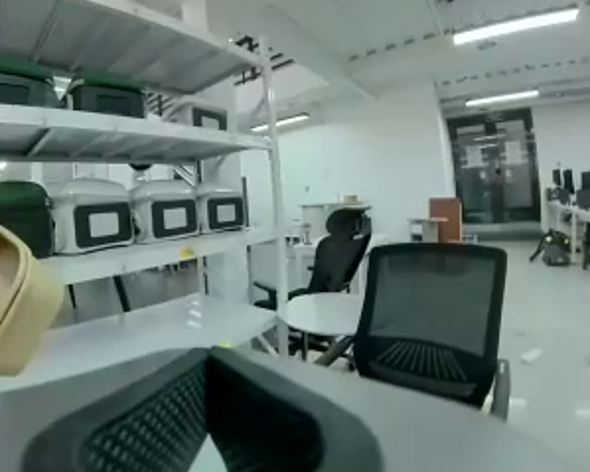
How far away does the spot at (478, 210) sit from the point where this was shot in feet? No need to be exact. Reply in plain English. From where the picture was taken, the spot at (478, 210) is about 19 feet away.
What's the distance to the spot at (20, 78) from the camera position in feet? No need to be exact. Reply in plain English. From the lens, the spot at (20, 78) is about 2 feet away.
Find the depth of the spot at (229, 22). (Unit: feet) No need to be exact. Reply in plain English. Looking through the camera, the spot at (229, 22) is about 6 feet away.
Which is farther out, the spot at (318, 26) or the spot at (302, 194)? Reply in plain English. Measured from the camera, the farther of the spot at (318, 26) and the spot at (302, 194) is the spot at (302, 194).
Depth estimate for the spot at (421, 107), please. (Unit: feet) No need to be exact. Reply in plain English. The camera sees the spot at (421, 107) at a depth of 14 feet.
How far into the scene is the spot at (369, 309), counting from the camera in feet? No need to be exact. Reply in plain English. The camera sees the spot at (369, 309) at a depth of 4 feet.
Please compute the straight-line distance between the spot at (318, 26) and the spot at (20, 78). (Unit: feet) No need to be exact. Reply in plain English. The direct distance between the spot at (318, 26) and the spot at (20, 78) works out to 9 feet.
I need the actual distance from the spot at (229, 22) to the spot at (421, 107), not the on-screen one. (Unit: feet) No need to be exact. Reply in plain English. The distance of the spot at (229, 22) from the spot at (421, 107) is about 12 feet.
